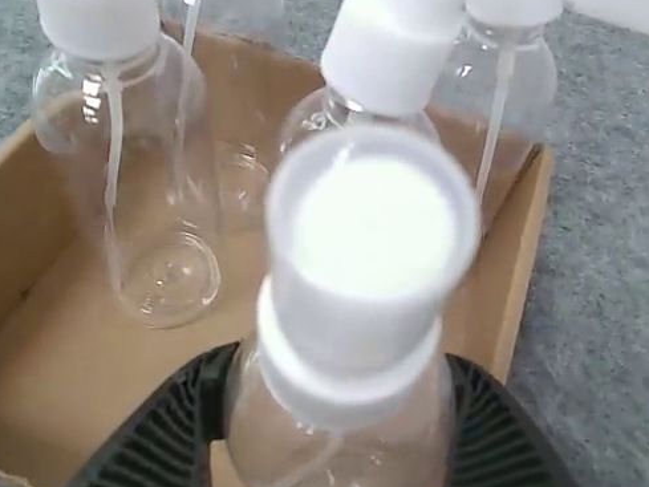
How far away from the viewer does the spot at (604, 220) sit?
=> 253 mm
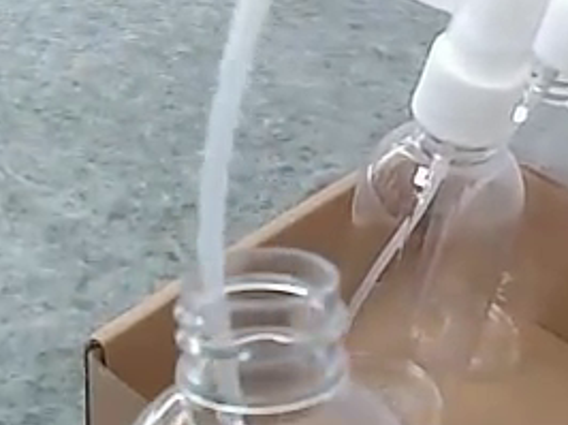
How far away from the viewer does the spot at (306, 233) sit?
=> 297 mm
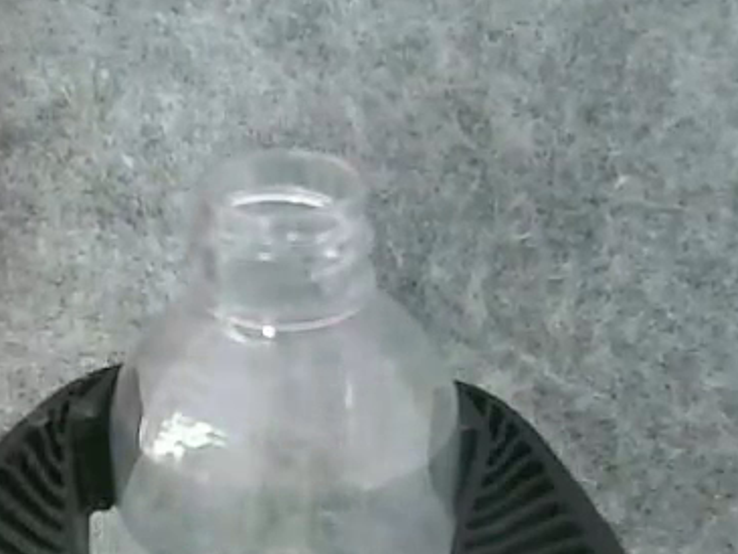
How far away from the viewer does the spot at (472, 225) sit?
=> 190 mm
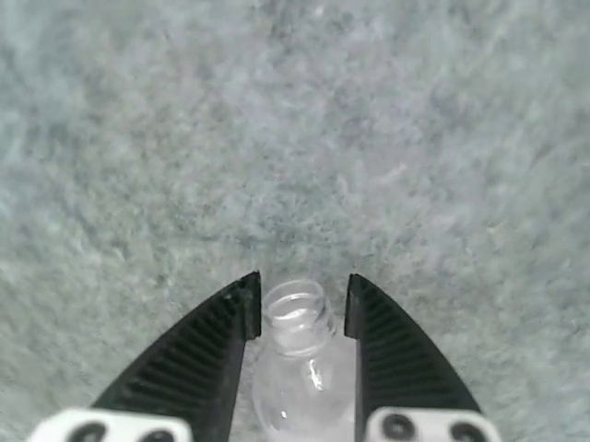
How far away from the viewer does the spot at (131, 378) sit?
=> 87 mm
